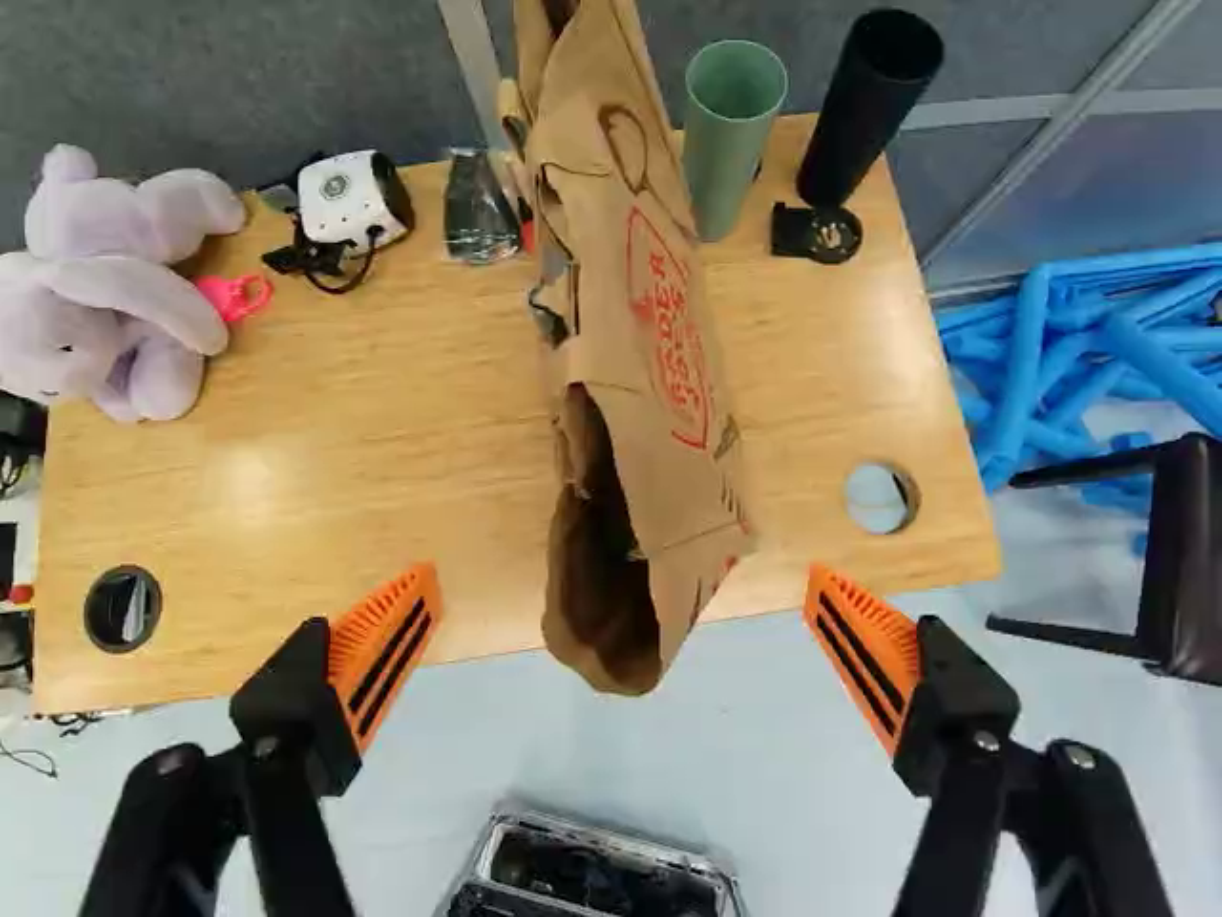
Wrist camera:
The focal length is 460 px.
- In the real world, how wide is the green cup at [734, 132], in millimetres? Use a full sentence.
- In reality, the green cup at [734, 132] is 75mm wide.
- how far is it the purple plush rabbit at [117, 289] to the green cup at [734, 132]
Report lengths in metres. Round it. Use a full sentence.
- The estimated distance from the green cup at [734, 132] to the purple plush rabbit at [117, 289] is 0.57m.
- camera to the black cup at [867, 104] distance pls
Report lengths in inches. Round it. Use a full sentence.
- The camera is separated from the black cup at [867, 104] by 16in.
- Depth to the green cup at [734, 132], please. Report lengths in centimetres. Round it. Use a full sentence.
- The green cup at [734, 132] is at a depth of 40cm.
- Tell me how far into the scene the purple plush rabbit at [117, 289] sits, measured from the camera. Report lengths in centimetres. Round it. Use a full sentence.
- The purple plush rabbit at [117, 289] has a depth from the camera of 40cm.
